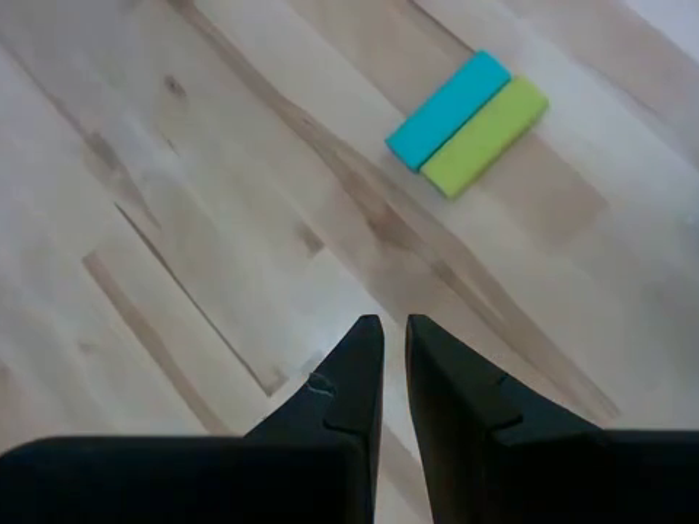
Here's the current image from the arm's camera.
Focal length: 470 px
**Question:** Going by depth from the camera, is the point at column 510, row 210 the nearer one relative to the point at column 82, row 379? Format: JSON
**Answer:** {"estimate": true}

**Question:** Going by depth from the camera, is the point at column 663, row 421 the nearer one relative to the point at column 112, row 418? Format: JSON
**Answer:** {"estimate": true}

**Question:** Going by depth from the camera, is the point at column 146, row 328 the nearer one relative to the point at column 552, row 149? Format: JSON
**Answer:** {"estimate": false}

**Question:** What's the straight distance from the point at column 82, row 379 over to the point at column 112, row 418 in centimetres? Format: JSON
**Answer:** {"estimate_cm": 3.4}

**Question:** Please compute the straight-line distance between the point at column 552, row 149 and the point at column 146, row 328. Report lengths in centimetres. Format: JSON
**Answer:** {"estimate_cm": 27.2}

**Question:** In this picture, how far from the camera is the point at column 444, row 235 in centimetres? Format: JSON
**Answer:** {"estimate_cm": 27.3}

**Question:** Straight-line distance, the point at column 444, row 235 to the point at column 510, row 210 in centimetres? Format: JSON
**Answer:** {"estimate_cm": 3.9}

